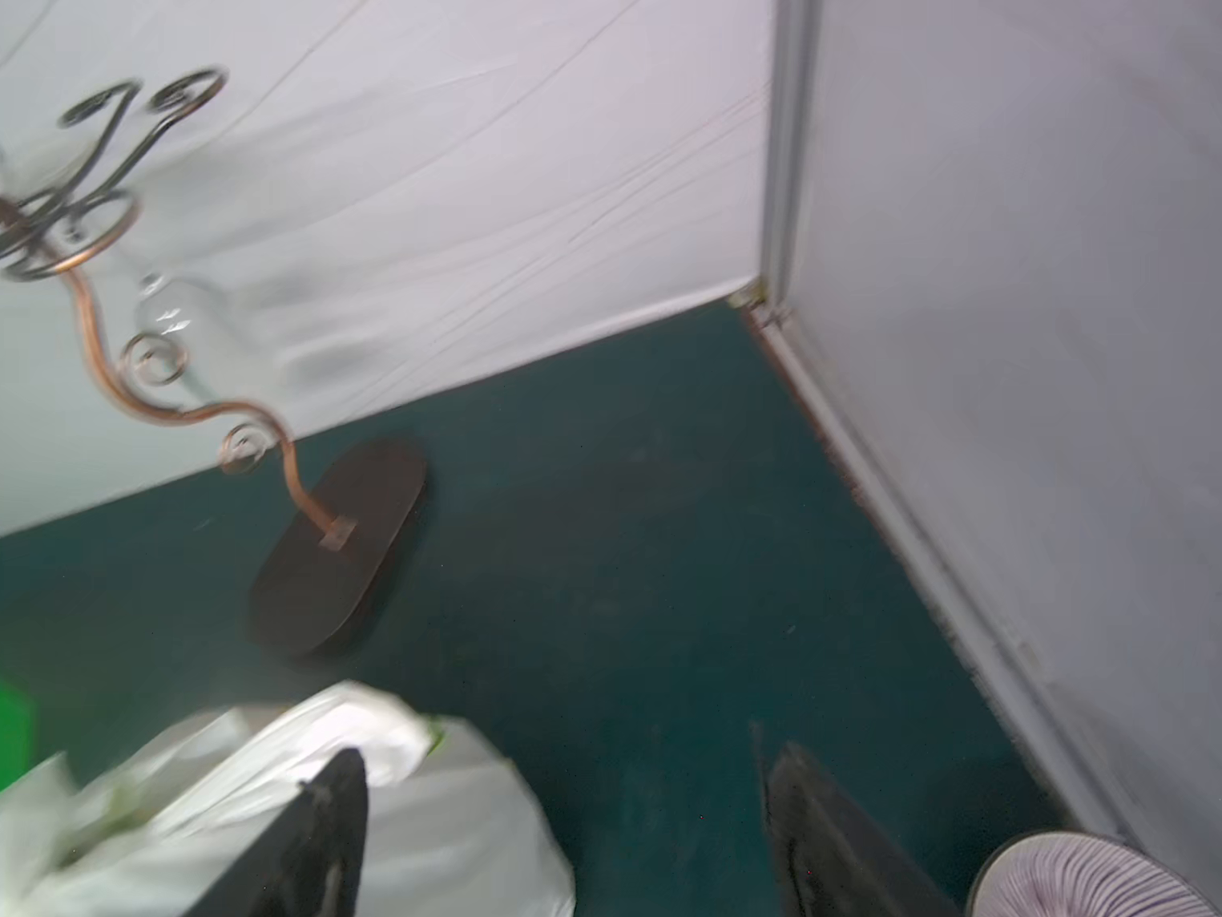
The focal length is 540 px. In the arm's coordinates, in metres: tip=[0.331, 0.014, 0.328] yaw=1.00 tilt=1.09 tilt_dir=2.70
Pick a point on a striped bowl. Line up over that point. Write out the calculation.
Striped bowl: pixel (1106, 904)
Spot straight below the gripper: (677, 852)
Gap right in the image ≈ 0.205 m
Gap up in the image ≈ -0.021 m
Image right, in the arm's axes = (cos(yaw), sin(yaw)) = (cos(1.00), sin(1.00)) = (0.540, 0.841)
Image up, in the arm's axes = (-sin(yaw), cos(yaw)) = (-0.841, 0.540)
Move = gap right * image right + gap up * image up = 0.205 * (0.540, 0.841) + (-0.021) * (-0.841, 0.540) = (0.128, 0.161) m
New position = tip + move = (0.331, 0.014) + (0.128, 0.161) = (0.459, 0.175) m
Length of the move = sqrt(0.128^2 + 0.161^2) = 0.206 m
Lined up before the move (within 0.02 m)? 0.206 >= 0.02, so no
